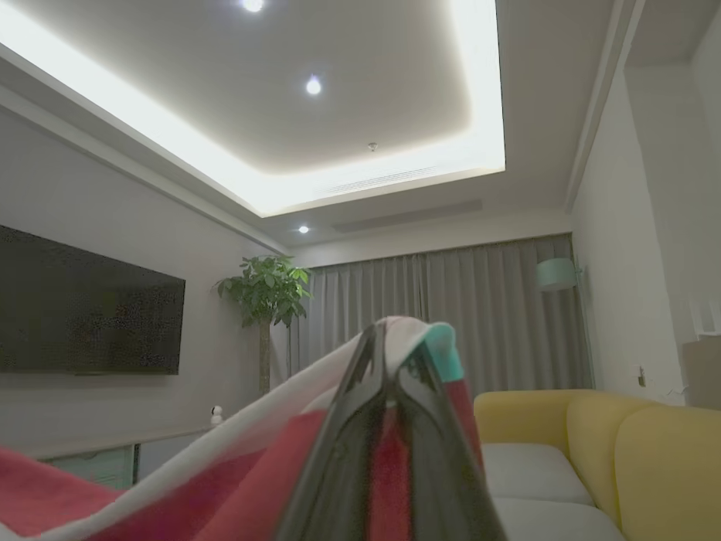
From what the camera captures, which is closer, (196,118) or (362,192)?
(196,118)

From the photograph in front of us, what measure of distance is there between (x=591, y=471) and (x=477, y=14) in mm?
2188

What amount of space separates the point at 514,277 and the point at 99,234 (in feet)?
10.691

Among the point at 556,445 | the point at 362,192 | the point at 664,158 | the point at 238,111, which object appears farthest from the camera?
the point at 362,192

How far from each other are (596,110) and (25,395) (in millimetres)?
3395

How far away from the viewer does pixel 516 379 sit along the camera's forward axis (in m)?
3.242

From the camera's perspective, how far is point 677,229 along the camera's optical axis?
4.839 feet

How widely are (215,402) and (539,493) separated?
2528 mm

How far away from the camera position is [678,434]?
0.766 meters

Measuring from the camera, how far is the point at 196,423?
2.803 meters

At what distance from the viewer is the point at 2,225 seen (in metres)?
1.982

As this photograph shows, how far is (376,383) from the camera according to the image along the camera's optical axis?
0.253 ft

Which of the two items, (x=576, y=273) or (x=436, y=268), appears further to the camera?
(x=436, y=268)

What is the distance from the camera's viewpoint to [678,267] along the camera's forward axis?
1.434 m

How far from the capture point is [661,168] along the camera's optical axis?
1.568 metres

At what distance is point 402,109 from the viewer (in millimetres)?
2576

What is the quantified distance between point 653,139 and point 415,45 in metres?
1.265

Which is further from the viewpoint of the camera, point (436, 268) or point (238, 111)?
point (436, 268)

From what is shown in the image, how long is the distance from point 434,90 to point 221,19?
121.6 centimetres

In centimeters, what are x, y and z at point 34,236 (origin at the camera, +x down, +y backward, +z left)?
(-17.8, -210.0, 171.3)

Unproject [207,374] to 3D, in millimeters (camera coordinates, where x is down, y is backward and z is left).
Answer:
(817, -3007, 1194)

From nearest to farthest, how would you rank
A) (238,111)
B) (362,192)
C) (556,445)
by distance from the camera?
(556,445)
(238,111)
(362,192)

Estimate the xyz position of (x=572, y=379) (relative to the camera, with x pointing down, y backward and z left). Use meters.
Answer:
(0.934, -3.072, -1.815)
